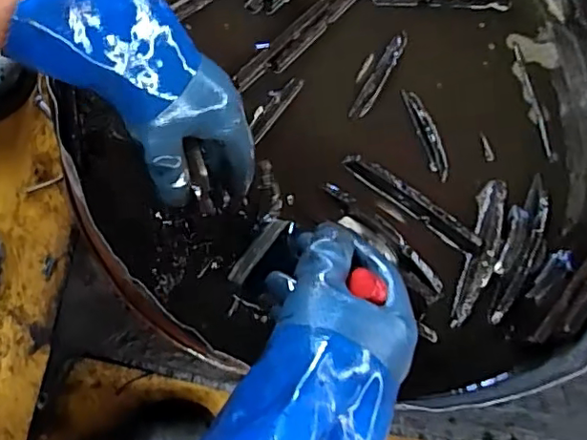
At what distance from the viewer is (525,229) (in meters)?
0.584

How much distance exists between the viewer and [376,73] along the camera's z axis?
581 mm

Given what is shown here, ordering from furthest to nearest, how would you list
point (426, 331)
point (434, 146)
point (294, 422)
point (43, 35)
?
point (434, 146) > point (426, 331) > point (43, 35) > point (294, 422)

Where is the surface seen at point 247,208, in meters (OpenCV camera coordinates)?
(-0.046, -0.012, 0.521)

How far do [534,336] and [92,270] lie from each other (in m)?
0.429

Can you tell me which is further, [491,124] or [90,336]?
[90,336]

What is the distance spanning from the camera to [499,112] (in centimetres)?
61.9

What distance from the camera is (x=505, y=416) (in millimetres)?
942

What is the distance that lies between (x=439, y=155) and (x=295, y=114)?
5.51 inches

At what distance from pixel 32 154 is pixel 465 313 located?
630mm

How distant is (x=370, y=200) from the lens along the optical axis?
0.558 metres

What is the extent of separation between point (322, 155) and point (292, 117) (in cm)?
4.7

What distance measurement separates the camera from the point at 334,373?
12.09 inches

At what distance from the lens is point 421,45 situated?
0.613 metres

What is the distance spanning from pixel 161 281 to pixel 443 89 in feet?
1.111

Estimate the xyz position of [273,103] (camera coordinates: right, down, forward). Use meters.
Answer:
(-0.023, -0.112, 0.542)

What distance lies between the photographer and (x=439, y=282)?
0.549 meters

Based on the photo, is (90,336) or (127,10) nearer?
(127,10)

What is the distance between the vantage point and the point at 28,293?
30.46 inches

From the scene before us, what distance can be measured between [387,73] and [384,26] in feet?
0.175

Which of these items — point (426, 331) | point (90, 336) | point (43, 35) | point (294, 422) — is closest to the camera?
point (294, 422)

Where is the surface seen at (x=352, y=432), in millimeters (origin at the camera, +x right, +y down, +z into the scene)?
(25, 104, 301)
